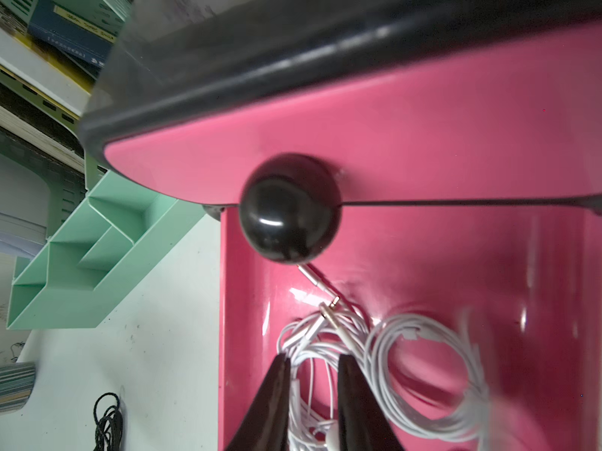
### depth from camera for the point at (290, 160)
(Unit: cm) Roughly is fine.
about 7 centimeters

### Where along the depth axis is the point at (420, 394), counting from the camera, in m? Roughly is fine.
about 0.13 meters

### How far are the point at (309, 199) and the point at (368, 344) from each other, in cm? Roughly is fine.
about 10 centimeters

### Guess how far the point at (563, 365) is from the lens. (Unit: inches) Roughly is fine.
about 4 inches

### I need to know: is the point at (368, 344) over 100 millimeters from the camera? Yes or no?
yes

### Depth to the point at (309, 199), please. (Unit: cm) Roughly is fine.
about 7 centimeters

